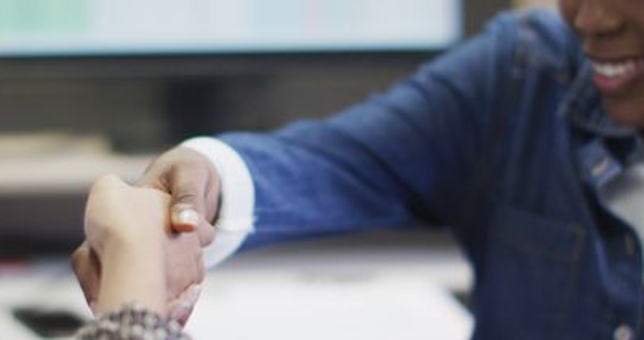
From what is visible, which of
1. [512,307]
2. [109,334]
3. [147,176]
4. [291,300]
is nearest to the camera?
[109,334]

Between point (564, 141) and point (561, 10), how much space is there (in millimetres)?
103

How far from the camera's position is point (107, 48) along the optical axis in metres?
1.63

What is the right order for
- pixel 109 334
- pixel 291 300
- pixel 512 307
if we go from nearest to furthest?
pixel 109 334, pixel 512 307, pixel 291 300

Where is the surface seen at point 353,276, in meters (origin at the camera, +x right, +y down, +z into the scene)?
(0.04, 0.13, 1.59)

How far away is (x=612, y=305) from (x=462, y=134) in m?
0.19

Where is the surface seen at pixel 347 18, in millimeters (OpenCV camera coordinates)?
(31, -186, 1654)

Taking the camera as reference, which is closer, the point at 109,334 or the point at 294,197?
the point at 109,334

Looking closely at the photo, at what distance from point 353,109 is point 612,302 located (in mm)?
257

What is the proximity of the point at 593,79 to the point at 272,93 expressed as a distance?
78 cm

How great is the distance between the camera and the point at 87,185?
5.28ft

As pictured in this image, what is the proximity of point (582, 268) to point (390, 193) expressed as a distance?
0.53 ft

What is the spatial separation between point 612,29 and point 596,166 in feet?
0.39

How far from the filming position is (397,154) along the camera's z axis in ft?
3.51

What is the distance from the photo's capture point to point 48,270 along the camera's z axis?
1645mm

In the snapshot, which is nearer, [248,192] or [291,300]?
[248,192]

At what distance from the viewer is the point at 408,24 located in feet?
5.48

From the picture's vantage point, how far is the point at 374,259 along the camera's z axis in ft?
5.66

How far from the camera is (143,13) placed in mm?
1621

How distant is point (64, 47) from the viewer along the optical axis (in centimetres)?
162

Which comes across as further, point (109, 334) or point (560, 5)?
point (560, 5)

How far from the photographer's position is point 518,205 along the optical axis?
109 centimetres

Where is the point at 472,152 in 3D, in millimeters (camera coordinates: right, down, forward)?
(123, -14, 1107)
